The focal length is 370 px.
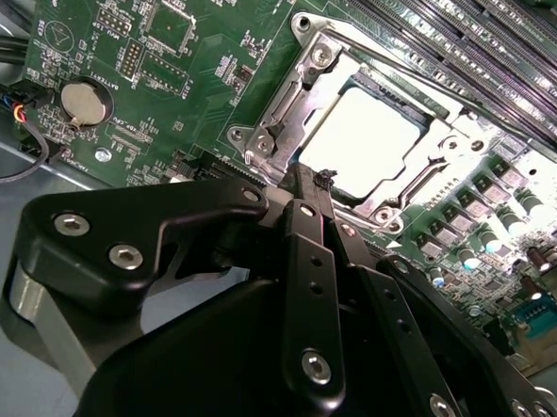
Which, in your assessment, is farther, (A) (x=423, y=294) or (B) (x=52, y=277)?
(A) (x=423, y=294)

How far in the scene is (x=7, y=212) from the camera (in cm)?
15.7

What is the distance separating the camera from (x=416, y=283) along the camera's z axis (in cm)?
11.3

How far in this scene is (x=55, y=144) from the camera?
0.603ft

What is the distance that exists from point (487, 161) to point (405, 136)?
0.149 feet

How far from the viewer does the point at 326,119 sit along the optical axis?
0.521ft

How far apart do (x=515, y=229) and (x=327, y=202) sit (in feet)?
0.354

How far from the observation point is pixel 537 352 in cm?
21.4

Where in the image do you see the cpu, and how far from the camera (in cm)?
(368, 138), 16.1 cm

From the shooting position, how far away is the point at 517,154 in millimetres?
169

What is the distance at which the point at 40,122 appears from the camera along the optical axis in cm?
17.9

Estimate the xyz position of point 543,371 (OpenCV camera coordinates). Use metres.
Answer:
(0.148, 0.091, 0.207)

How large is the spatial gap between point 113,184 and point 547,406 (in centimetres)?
19.5

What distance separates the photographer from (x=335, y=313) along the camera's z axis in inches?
3.04

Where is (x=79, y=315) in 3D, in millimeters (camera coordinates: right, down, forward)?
(-36, 20, 68)

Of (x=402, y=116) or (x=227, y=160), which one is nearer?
(x=402, y=116)

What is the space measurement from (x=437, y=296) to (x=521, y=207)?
4.23 inches

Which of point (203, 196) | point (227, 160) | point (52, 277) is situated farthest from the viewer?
point (227, 160)
